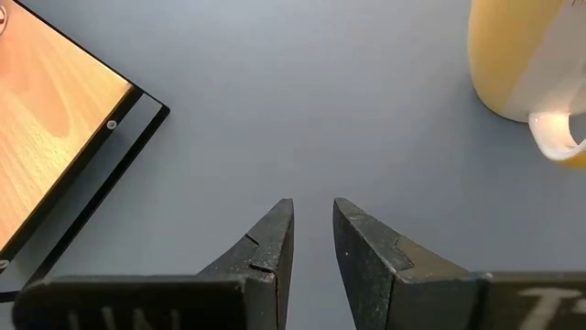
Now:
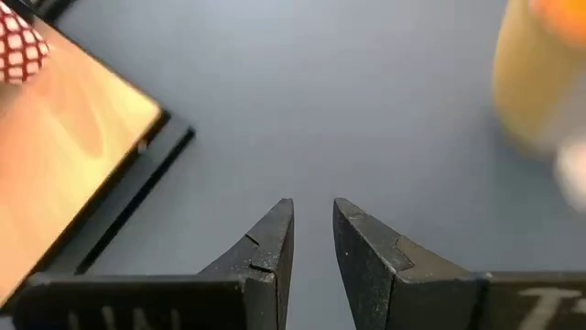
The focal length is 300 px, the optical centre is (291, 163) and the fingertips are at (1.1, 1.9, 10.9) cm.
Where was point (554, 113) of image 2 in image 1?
[526, 78]
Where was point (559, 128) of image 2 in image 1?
[531, 95]
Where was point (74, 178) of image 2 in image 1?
[38, 157]
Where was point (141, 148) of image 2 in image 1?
[111, 124]
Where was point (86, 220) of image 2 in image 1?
[53, 204]
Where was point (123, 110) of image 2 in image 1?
[90, 87]
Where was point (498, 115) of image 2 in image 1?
[473, 87]
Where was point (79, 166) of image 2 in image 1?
[43, 145]
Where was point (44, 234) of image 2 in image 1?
[6, 222]
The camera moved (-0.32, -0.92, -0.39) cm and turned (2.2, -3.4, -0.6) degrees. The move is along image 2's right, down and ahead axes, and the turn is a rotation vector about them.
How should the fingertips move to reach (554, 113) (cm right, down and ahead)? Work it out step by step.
Match in image 1: (526, 78)
Lens distortion: small
With the camera's turn undone = (526, 78) rotated by (-2.2, 3.4, 0.6) degrees = (554, 89)
Disparity in y = 89 - 113 = -24 px
Pixels from centre = 89 - 163 = -74 px
Depth = (focal length * move down - pixels from centre * move ahead) / disparity = (300 * (-0.92) - (-74) * (-0.39)) / (-24) = (-276 - 28.86) / (-24) = -304.86 / (-24) = 12.7 cm
Right of the camera: about 11.3 cm
Down from the camera: about -2.2 cm
Offset = (right, down, depth) - fingertips = (11.3, -2.2, 12.7) - (1.1, 1.9, 10.9) = (10.2, -4.1, 1.8) cm
Between the fingers? no
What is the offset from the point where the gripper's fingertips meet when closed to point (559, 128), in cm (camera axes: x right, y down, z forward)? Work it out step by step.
Match in image 1: (531, 95)
Lens distortion: small
With the camera's turn undone = (531, 95) rotated by (-2.2, 3.4, 0.6) degrees = (560, 107)
Disparity in y = 107 - 128 = -21 px
Pixels from centre = 107 - 163 = -56 px
Depth = (focal length * move down - pixels from centre * move ahead) / disparity = (300 * (-0.92) - (-56) * (-0.39)) / (-21) = (-276 - 21.84) / (-21) = -297.84 / (-21) = 14.2 cm
Right of the camera: about 12.9 cm
Down from the camera: about -1.7 cm
Offset = (right, down, depth) - fingertips = (12.9, -1.7, 14.2) - (1.1, 1.9, 10.9) = (11.8, -3.6, 3.3) cm
Between the fingers? no
